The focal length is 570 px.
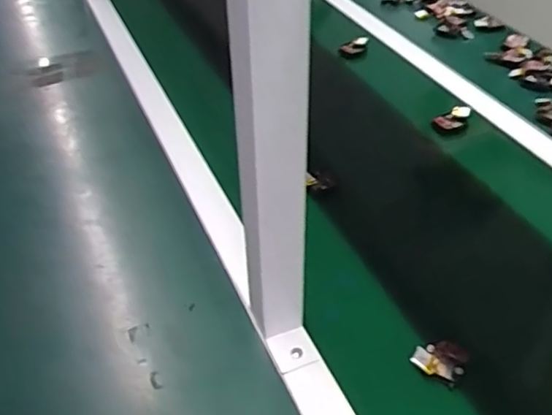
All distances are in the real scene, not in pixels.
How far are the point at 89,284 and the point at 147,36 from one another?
0.643 m

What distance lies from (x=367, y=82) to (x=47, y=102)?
55.3 cm

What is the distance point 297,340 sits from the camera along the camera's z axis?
1.726 ft

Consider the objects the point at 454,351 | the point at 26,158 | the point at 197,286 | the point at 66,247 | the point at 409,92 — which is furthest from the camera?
the point at 409,92

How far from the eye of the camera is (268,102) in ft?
1.565

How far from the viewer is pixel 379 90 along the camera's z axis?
106.4 centimetres

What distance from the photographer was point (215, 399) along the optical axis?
491 millimetres

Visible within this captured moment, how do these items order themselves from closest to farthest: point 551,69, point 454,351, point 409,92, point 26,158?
point 454,351 → point 26,158 → point 551,69 → point 409,92

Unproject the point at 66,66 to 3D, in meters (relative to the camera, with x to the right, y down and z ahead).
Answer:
(-0.337, -0.226, 0.913)

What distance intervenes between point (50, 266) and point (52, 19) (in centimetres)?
70.2

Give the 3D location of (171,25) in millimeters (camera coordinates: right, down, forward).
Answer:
(-199, -349, 1087)

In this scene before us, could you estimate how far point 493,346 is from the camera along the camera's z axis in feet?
2.757

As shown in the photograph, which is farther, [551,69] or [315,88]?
[315,88]

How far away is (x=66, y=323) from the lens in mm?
556

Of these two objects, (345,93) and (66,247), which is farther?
(345,93)

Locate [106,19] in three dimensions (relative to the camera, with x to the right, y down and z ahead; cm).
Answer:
(-32.5, -36.0, 108.6)

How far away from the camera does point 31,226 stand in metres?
0.667

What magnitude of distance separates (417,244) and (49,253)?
697mm

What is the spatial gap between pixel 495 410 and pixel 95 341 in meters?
0.596

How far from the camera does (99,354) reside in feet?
1.719

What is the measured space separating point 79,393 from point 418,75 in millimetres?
770

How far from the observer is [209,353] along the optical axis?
516mm

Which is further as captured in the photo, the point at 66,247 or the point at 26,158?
the point at 26,158
